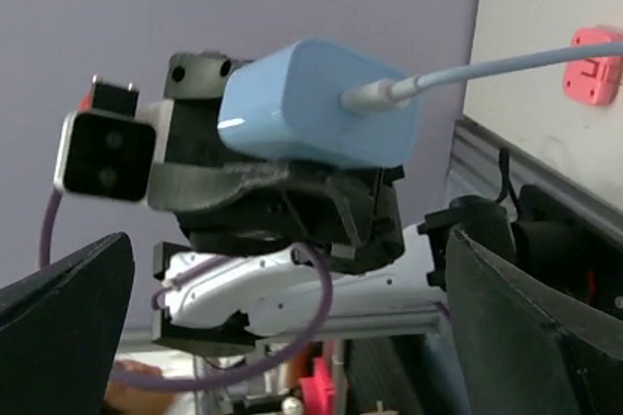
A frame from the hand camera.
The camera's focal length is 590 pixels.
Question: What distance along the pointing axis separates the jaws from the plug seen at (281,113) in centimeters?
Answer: Approximately 2.2 centimeters

